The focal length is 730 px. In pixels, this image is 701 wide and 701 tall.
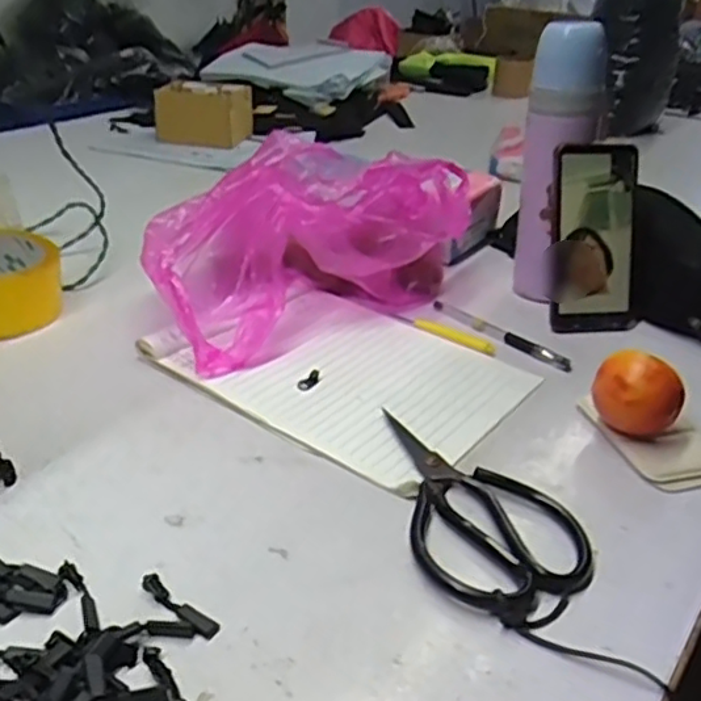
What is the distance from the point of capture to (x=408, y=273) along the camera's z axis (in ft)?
2.30

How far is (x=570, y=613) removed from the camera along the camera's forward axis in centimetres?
38.6

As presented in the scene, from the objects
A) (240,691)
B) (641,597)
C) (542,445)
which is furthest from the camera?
(542,445)

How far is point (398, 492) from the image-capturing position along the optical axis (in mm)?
466

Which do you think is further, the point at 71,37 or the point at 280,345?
the point at 71,37

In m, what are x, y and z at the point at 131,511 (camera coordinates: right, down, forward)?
(-0.134, 0.098, 0.447)

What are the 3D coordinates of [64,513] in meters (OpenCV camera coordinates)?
(-0.174, 0.099, 0.445)

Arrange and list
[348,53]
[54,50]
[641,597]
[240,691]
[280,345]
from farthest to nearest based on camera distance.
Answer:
[54,50] → [348,53] → [280,345] → [641,597] → [240,691]

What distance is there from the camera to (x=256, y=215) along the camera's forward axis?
59.7 centimetres

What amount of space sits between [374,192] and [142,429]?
0.30m

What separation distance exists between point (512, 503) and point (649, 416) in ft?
0.37

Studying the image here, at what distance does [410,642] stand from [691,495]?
0.22 m

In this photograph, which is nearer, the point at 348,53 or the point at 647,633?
the point at 647,633

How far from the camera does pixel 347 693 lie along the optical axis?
0.35m

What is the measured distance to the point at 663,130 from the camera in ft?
4.46

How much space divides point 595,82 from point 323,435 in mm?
384

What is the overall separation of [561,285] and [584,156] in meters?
0.11

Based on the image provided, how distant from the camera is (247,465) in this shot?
493mm

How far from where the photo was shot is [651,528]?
0.45 m

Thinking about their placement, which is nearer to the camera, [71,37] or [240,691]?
[240,691]

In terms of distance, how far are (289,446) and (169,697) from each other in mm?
198

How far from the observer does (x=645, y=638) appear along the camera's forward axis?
37.5 centimetres

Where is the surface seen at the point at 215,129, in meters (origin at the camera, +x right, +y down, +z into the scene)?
(-0.215, -0.354, 1.169)
